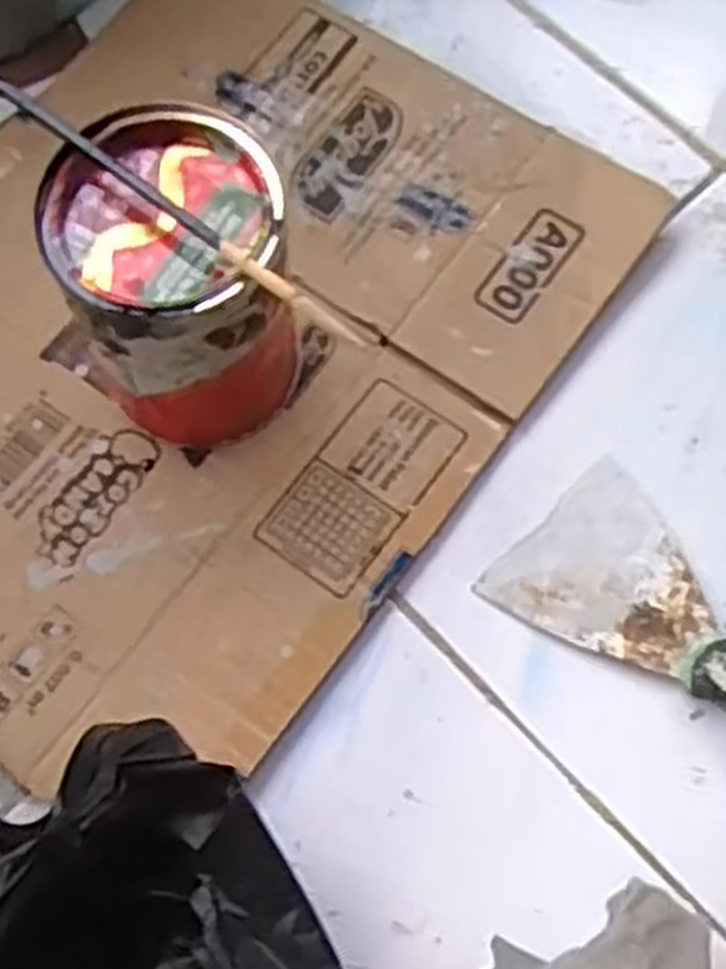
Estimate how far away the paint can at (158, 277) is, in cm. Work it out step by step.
Endpoints: (171, 103), (171, 444)
Physical span ~ 15.7 cm
Apparent span = 444 - 103 = 341 px
Focal length ~ 1090 px
Distance = focal length * physical span / apparent span = 1090 * 15.7 / 341 = 50.2 cm
